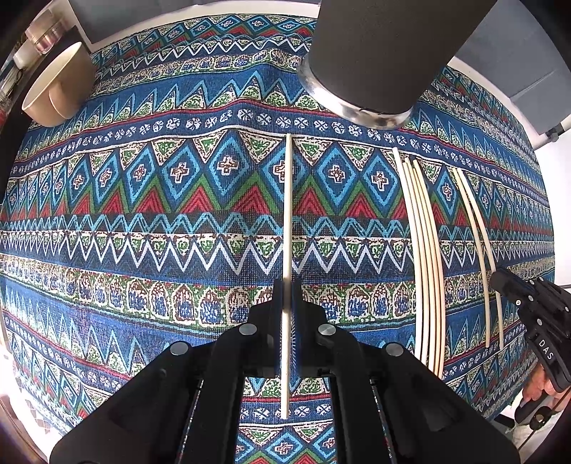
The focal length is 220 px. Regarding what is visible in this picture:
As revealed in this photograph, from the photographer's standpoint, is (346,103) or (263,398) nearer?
(263,398)

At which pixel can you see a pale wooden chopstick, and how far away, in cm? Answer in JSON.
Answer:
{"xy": [288, 199], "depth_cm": 13.3}

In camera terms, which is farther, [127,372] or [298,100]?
[298,100]

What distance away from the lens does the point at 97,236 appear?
0.12m

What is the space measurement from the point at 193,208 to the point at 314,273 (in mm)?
85

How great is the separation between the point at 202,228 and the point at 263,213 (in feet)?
0.13

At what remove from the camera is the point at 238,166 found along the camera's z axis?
136 mm

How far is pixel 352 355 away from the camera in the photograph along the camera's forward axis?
6.3 cm

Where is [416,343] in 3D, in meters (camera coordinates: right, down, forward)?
(0.098, 0.082, 0.127)

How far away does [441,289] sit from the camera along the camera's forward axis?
0.441 ft

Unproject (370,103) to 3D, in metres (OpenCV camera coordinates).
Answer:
(0.066, -0.098, 0.137)

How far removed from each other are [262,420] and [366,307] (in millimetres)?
108

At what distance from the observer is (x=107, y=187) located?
12.6 cm

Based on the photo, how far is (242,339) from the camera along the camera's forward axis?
0.238 feet

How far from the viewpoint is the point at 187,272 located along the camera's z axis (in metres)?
0.12

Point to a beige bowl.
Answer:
(57, 89)

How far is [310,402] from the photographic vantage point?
4.59 inches

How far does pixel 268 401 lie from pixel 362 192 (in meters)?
0.16

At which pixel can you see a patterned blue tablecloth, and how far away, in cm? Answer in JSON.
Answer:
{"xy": [143, 214], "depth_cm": 12.5}
